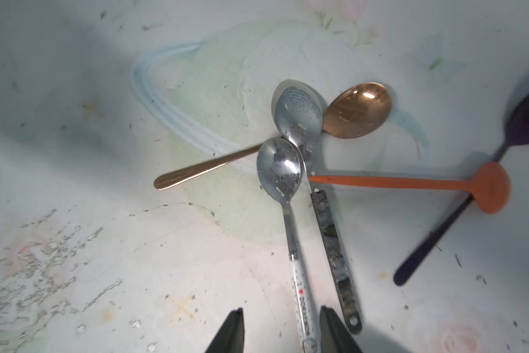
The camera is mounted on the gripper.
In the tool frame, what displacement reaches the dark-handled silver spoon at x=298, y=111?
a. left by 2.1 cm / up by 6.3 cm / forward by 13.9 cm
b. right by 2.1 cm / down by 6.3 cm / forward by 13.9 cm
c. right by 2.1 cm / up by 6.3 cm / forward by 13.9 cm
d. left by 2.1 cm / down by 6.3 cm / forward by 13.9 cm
c. right by 2.1 cm / up by 6.3 cm / forward by 13.9 cm
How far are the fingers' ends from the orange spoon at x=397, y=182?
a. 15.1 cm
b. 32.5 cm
a. 15.1 cm
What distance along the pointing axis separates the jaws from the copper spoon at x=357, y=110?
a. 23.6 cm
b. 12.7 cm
b. 12.7 cm
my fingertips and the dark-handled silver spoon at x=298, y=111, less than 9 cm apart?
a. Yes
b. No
b. No
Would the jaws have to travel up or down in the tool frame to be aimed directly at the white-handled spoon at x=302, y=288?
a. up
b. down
b. down
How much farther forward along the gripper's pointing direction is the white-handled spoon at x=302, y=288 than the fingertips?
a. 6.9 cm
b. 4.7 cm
a. 6.9 cm
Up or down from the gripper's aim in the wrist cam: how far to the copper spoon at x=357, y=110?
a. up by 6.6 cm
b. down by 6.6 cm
a. up by 6.6 cm
